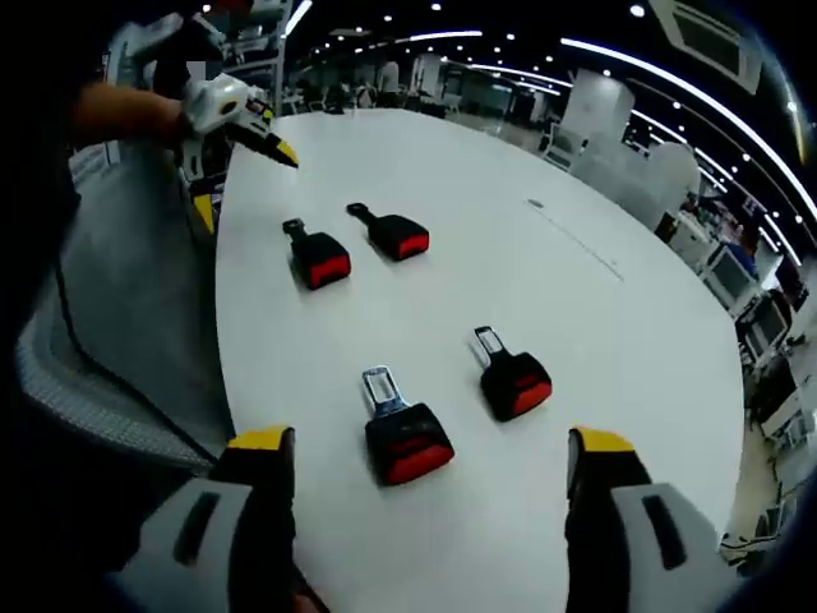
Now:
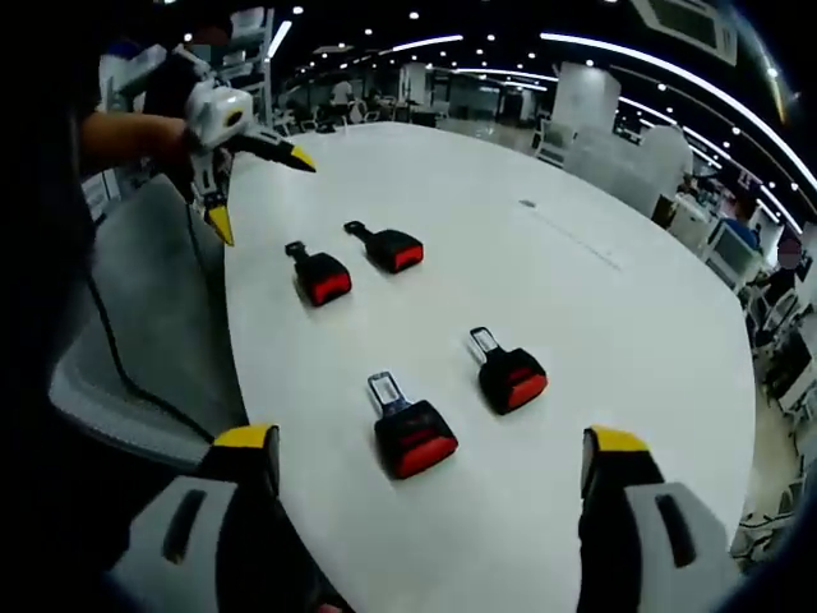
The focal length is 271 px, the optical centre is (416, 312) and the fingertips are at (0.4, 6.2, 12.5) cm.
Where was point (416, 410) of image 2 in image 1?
[413, 413]
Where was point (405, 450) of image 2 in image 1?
[397, 456]
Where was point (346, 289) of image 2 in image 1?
[345, 273]
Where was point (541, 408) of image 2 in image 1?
[545, 416]
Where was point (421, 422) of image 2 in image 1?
[417, 427]
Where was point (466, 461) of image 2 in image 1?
[462, 470]
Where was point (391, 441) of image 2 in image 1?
[383, 445]
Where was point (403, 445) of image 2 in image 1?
[396, 450]
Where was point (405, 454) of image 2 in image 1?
[397, 460]
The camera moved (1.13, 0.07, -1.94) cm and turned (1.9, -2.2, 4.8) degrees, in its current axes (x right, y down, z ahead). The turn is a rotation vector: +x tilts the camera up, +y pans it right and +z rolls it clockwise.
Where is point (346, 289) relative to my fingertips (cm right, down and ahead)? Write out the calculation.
Same point in image 1: (345, 273)
Lens distortion: small
With the camera's turn undone = (345, 273) rotated by (-1.9, 2.2, -4.8) degrees = (354, 288)
Shift in x = 354 - 346 = 8 px, too small to triangulate
Depth by eye ~ 29.8 cm
Right of the camera = (x - centre x) * depth / focal length = (346 - 416) * 29.8 / 271 = -7.7 cm
Down from the camera = (y - centre y) * depth / focal length = (289 - 312) * 29.8 / 271 = -2.5 cm
From the fingertips = (right, down, depth) - fingertips = (-7.7, -2.5, 29.8) - (0.4, 6.2, 12.5) = (-8.1, -8.7, 17.3) cm
Between the fingers? no
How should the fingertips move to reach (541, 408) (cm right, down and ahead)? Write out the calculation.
Same point in image 1: (545, 416)
Lens distortion: large, but it mostly cancels out here
With the camera's turn undone = (545, 416) rotated by (-1.9, 2.2, -4.8) degrees = (569, 417)
Shift in x = 569 - 541 = 28 px
Pixels from centre = 569 - 416 = 153 px
Depth = (focal length * move right - pixels from centre * move ahead) / shift = (271 * 1.13 - 153 * (-1.94)) / 28 = (306.23 - (-296.82)) / 28 = 603.05 / 28 = 21.5 cm
Right of the camera ~ 11.3 cm
Down from the camera ~ 8.6 cm
From the fingertips = (right, down, depth) - fingertips = (11.3, 8.6, 21.5) - (0.4, 6.2, 12.5) = (10.9, 2.4, 9.0) cm
Between the fingers? no
